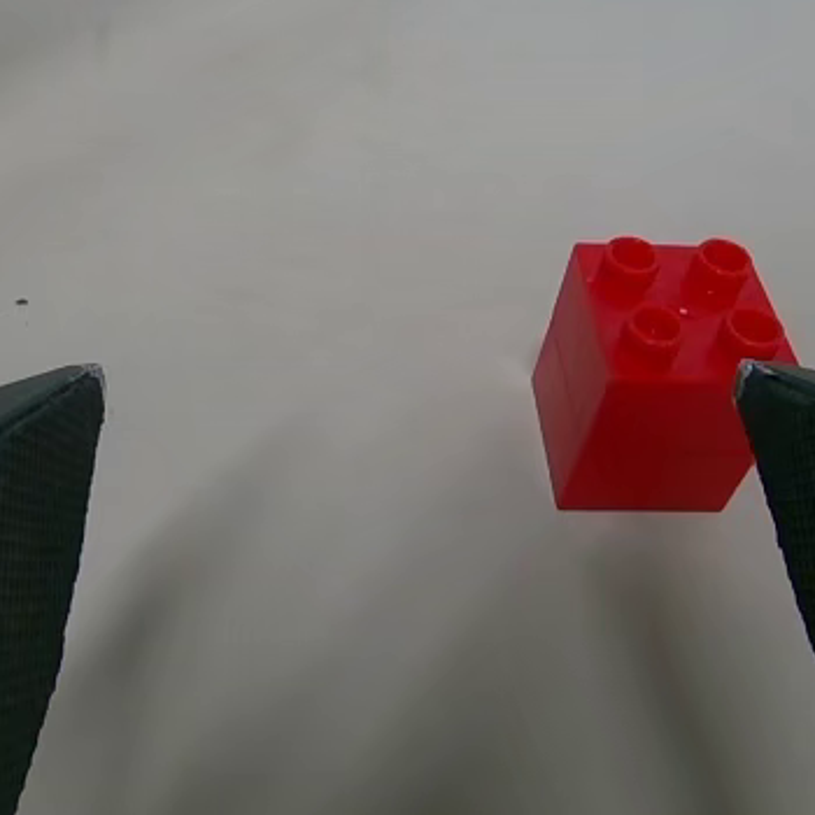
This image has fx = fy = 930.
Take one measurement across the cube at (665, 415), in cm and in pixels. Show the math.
Real span ≈ 4.3 cm
Endpoints: (665, 245), (665, 511)
Span in pixels = 511 − 245 = 266 px
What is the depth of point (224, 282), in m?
0.187
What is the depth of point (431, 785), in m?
0.117
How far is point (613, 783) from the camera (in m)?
0.115
